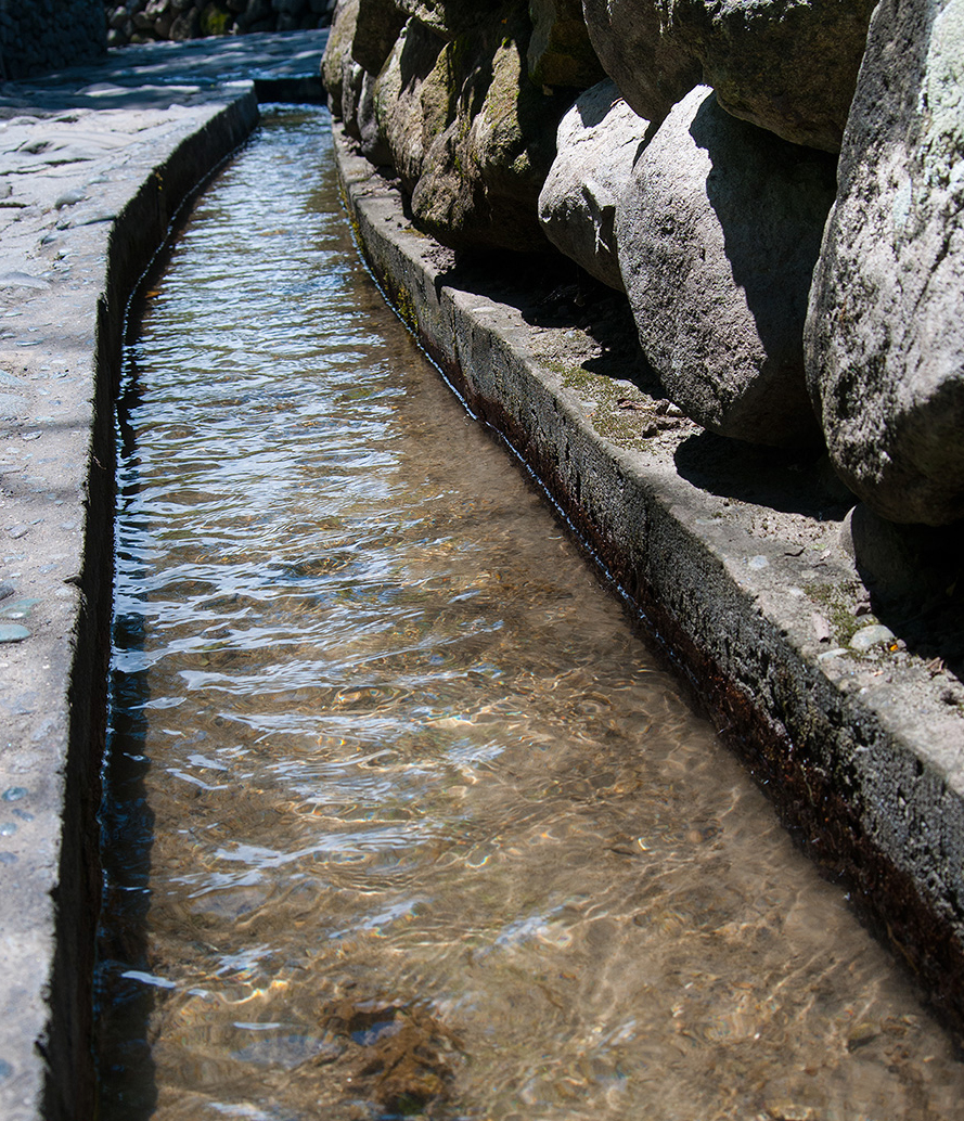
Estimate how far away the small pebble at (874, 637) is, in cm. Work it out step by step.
Edge pixels: (849, 646), (891, 630)
Real size ≈ 8.2 cm
Size in pixels = √((891 − 849)² + (646 − 630)²) = 45 px
Focal length ≈ 1070 px
Distance from the camera = focal length × real size ÷ size in pixels = 1070 × 8.2 ÷ 45 = 195.0 cm
